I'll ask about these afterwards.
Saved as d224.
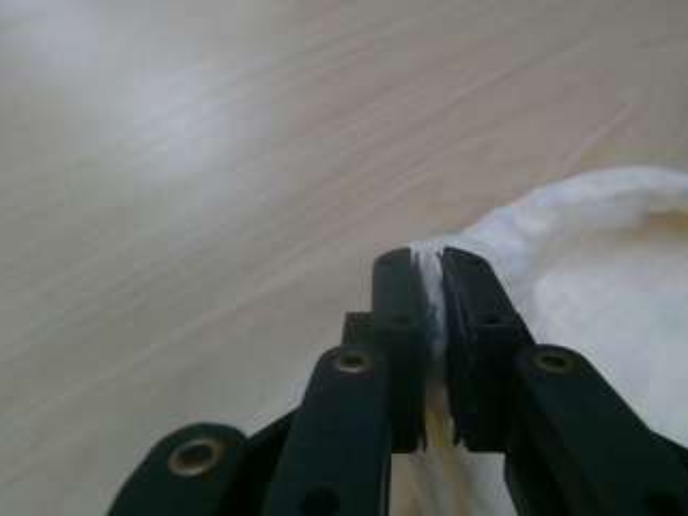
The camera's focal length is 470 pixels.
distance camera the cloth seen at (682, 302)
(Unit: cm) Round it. Approx. 16 cm.
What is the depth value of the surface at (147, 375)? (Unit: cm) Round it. Approx. 15 cm.
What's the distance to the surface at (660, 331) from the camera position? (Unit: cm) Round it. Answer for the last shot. Approx. 16 cm.
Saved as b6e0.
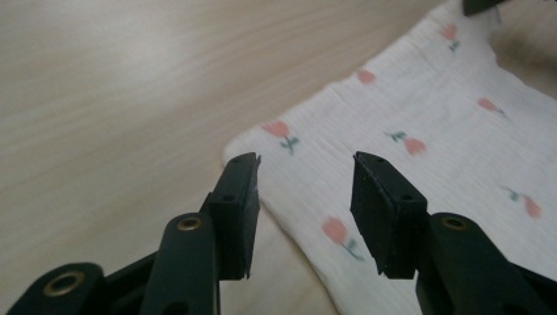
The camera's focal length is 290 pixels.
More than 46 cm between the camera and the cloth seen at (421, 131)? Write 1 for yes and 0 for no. 0
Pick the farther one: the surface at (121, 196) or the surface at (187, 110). The surface at (187, 110).
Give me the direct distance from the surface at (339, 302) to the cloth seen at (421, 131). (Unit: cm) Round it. Approx. 14 cm.
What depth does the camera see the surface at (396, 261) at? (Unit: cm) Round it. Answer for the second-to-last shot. Approx. 10 cm.
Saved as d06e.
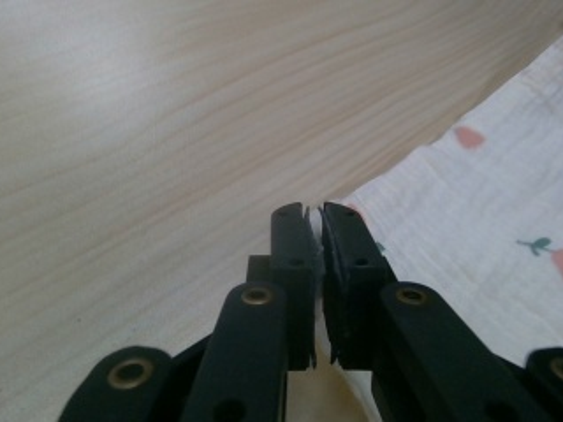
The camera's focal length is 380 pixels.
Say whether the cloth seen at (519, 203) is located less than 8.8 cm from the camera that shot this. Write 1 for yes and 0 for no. 0
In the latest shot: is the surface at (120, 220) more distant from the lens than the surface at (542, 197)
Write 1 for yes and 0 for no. 0
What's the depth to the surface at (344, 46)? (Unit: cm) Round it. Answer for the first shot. Approx. 26 cm.
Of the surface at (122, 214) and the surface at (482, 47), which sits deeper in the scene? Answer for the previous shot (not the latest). The surface at (482, 47).
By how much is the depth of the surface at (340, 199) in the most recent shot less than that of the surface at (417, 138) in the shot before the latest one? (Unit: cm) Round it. 5 cm.
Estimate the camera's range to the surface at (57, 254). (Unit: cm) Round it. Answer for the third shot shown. Approx. 13 cm.
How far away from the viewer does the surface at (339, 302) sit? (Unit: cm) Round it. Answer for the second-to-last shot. Approx. 14 cm.
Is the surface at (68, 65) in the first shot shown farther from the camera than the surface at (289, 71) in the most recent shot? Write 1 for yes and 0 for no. 1
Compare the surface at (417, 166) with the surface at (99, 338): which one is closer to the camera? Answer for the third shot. The surface at (99, 338).
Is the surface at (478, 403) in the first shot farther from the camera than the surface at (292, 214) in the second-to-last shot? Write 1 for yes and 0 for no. 0
